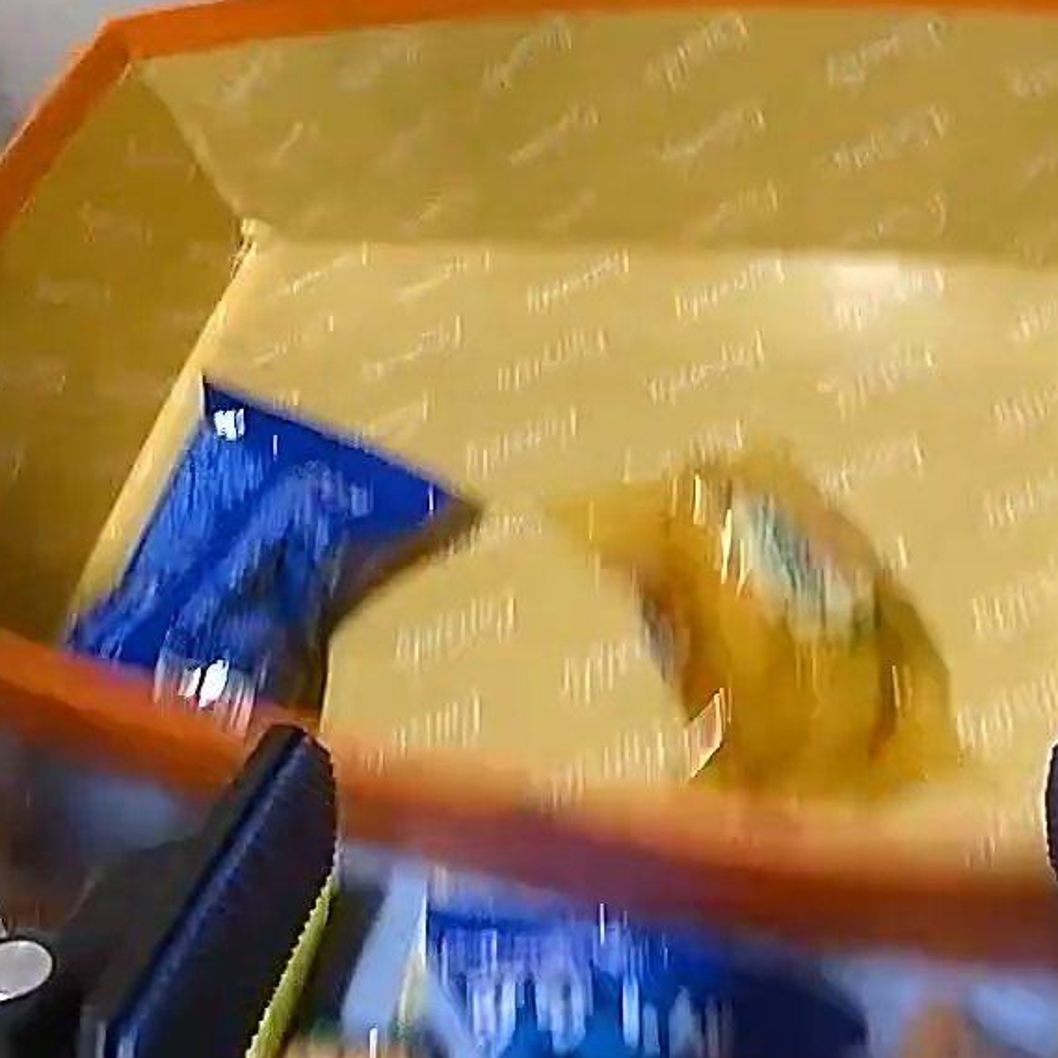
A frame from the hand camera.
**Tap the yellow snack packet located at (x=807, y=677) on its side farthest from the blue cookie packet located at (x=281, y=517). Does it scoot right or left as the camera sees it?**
Left.

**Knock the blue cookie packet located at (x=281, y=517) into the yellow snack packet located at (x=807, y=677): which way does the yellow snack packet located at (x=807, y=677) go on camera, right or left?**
Right.

